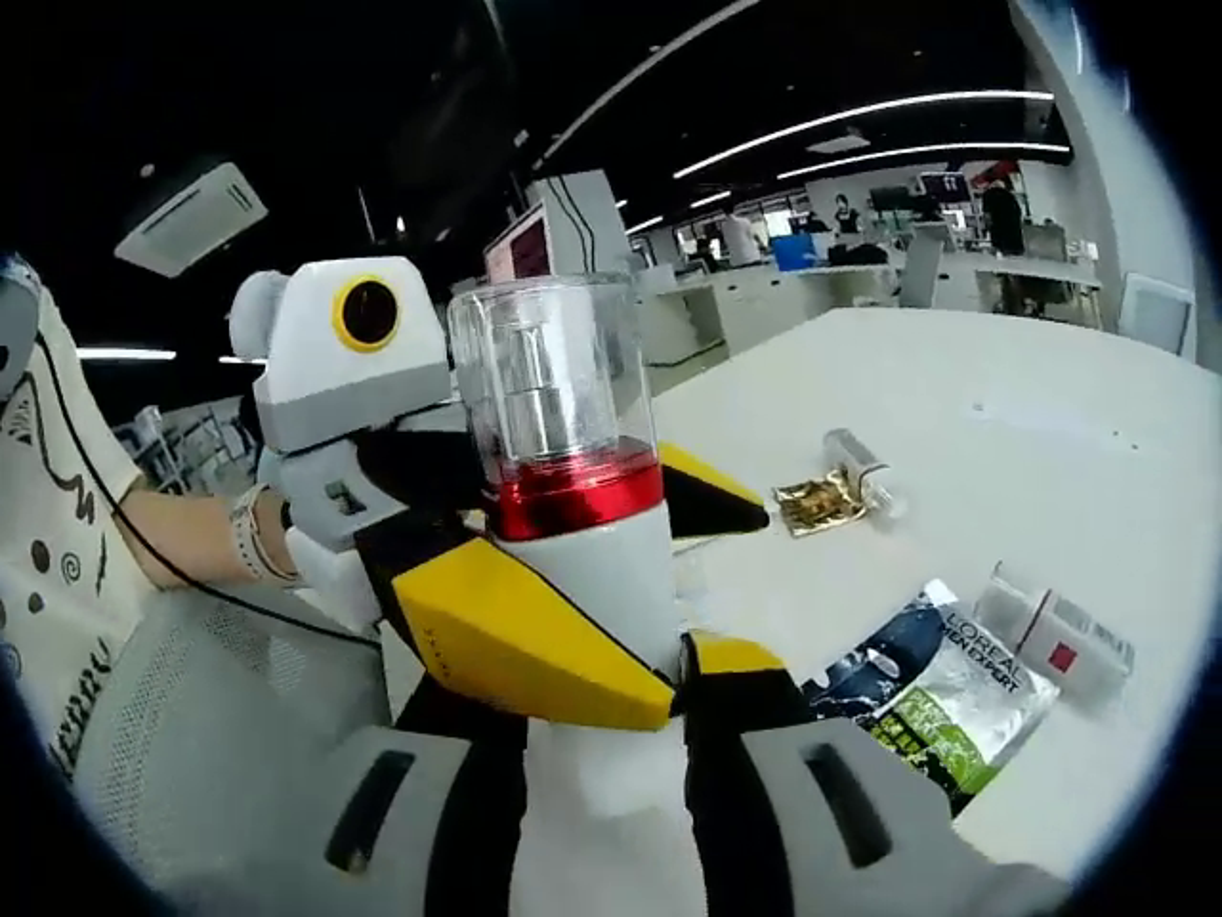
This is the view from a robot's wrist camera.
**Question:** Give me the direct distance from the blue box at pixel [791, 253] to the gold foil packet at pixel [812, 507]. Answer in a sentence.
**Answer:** I'd say 2.574 meters.

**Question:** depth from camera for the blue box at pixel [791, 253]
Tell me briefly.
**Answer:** Around 2.188 meters.

